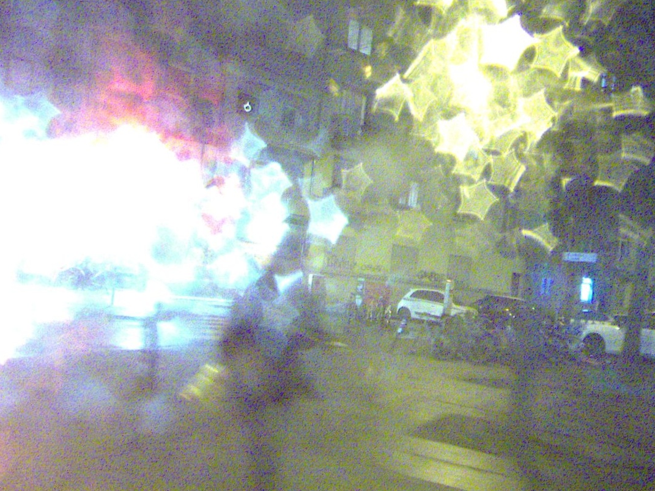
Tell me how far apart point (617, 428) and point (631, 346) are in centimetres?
944

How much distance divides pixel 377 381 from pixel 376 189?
2146cm

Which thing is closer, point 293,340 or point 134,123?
point 293,340

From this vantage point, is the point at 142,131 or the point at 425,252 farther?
the point at 425,252

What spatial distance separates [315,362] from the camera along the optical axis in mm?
3648

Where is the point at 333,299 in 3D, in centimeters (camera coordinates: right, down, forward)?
(4, 31, 356)

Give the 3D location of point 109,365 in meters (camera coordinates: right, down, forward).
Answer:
(-2.79, 1.51, 8.07)

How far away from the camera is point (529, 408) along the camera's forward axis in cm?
530

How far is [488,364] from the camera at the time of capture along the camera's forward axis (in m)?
12.8

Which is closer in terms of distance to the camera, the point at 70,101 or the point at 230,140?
the point at 70,101

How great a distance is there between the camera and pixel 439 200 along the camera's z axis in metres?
31.6

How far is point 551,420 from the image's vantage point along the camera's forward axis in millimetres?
6688

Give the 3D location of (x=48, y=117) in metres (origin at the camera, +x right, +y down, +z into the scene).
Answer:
(-9.33, -4.13, 21.95)

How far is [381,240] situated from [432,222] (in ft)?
11.4

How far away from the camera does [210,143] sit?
24.9 metres

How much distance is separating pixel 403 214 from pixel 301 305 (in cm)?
2717

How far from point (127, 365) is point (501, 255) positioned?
29061 mm

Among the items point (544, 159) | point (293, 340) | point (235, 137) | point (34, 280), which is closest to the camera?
point (293, 340)

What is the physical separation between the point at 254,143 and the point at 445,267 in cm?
1241

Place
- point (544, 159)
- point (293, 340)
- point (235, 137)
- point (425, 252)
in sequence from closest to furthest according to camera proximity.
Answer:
1. point (293, 340)
2. point (544, 159)
3. point (235, 137)
4. point (425, 252)

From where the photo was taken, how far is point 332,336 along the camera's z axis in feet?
11.8

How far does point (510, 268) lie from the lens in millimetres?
34853

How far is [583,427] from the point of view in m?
6.54
